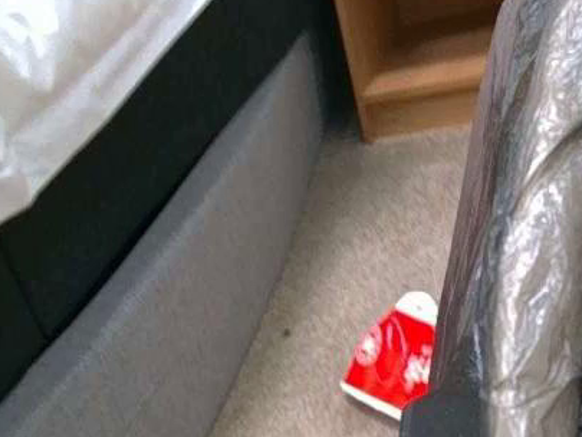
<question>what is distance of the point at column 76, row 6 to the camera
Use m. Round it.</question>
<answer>About 0.63 m.</answer>
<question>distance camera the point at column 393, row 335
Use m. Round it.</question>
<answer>About 0.74 m.</answer>
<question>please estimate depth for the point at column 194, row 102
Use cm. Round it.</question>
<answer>About 78 cm.</answer>
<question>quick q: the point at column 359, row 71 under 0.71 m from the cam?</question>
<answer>No.</answer>
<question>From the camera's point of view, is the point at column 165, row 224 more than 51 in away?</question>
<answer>No.</answer>
